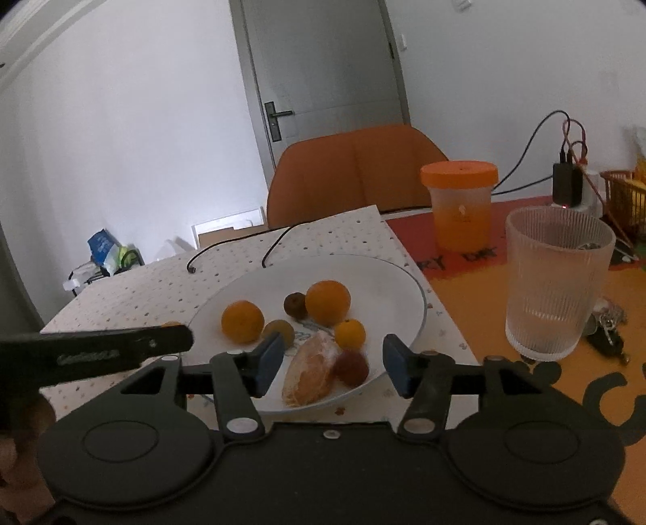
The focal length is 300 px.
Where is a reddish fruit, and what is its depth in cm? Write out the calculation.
Position in the image: (351, 368)
Edge pixels: (341, 383), (362, 353)
Apparent size = √((362 - 341)² + (383 - 353)²) = 37 px
Real size ≈ 2.6 cm
Depth = focal length · real size / apparent size = 300 · 2.6 / 37 = 21.1 cm
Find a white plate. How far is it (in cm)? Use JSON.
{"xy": [404, 279], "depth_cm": 26.0}
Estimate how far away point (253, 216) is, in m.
1.740
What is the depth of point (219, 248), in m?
0.549
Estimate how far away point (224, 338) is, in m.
0.263
